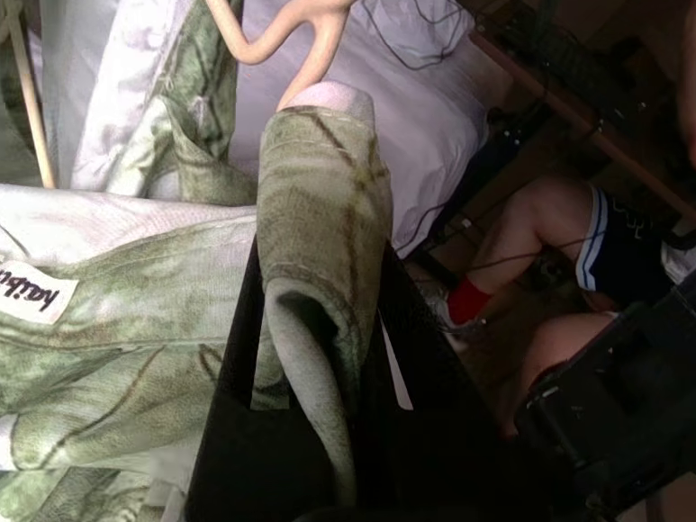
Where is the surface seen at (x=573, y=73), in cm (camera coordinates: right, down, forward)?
(36.9, -31.3, 102.6)

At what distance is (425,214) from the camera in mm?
1095

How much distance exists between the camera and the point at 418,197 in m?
1.071

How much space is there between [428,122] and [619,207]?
0.527 m

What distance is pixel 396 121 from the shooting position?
3.444 ft

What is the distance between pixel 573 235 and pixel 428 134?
0.488 metres

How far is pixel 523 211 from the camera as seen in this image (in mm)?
1389

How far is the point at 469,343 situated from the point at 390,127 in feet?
2.533

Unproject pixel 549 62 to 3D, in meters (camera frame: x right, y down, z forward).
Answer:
(0.326, -0.327, 1.007)

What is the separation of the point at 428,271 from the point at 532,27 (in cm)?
69.5

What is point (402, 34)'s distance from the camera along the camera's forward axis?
44.76 inches

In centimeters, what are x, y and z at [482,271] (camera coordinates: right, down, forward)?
(32.6, 2.4, 150.2)

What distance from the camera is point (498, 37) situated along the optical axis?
976 mm

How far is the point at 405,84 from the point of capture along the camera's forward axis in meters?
1.107

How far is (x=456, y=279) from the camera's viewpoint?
1587 mm

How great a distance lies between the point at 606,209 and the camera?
1.356 metres
